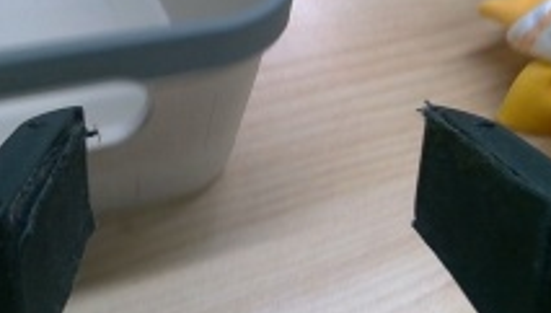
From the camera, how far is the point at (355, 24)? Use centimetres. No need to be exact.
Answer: about 31 centimetres
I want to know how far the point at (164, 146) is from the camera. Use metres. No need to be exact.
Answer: about 0.18 metres
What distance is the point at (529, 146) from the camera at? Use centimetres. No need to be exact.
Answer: about 9 centimetres
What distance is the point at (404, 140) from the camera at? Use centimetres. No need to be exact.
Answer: about 26 centimetres
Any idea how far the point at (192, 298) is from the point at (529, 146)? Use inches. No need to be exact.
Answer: about 5 inches
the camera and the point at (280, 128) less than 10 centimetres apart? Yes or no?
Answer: no
